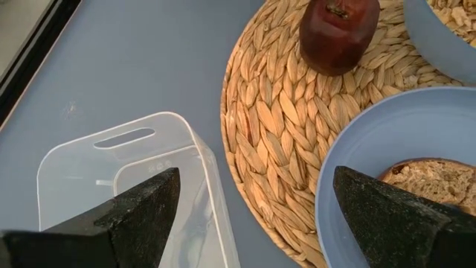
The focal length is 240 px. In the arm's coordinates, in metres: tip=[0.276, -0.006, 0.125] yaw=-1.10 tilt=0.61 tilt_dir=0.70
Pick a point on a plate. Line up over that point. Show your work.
Plate: at (401, 150)
Where the gripper would land: (271, 187)
Error right in the image ≈ 0.111 m
Error up in the image ≈ 0.029 m
Image right, in the arm's axes = (cos(yaw), sin(yaw)) = (cos(-1.10), sin(-1.10)) = (0.454, -0.891)
Image up, in the arm's axes = (-sin(yaw), cos(yaw)) = (0.891, 0.454)
Move = error right · image right + error up · image up = 0.111 · (0.454, -0.891) + 0.029 · (0.891, 0.454) = (0.076, -0.086) m
New position = tip + move = (0.276, -0.006) + (0.076, -0.086) = (0.352, -0.092) m
Distance to move = √(0.076² + (-0.086)²) = 0.115 m
Lined up before the move (within 0.02 m)? 0.115 ≥ 0.02, so no
